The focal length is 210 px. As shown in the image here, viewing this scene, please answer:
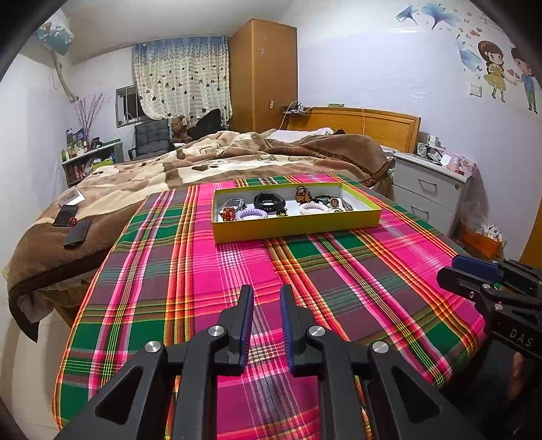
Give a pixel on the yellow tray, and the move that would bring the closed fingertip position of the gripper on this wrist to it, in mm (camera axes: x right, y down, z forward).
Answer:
(298,227), offset (44, -48, 172)

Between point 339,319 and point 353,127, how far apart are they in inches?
65.99

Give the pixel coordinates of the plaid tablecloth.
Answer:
[210,271]

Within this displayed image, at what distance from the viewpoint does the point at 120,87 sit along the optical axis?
1.59 meters

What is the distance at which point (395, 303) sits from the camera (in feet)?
0.62

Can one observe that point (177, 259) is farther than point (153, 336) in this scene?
Yes

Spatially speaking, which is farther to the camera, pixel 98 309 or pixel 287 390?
pixel 98 309

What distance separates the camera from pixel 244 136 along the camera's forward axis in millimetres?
1452

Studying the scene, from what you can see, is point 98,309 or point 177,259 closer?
point 98,309

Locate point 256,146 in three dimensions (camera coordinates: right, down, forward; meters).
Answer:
(-0.088, -0.647, 1.388)

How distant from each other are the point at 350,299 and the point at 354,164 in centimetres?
92.2

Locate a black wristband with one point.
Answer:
(269, 201)

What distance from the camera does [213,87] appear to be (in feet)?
7.14

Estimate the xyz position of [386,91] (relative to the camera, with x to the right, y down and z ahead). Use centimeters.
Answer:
(88.4, -109.0, 108.4)

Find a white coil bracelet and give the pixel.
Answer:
(313, 208)

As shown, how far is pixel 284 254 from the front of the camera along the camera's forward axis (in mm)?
271

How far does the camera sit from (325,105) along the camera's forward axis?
167.6cm

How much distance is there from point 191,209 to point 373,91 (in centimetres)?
165.7

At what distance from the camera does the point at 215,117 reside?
2.35 metres

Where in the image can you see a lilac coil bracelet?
(251,214)

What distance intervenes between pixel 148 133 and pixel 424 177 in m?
2.72

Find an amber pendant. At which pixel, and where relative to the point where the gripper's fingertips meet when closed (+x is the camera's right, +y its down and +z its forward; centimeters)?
(301, 195), offset (6.7, -11.8, 27.8)

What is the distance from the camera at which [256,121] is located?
6.434ft
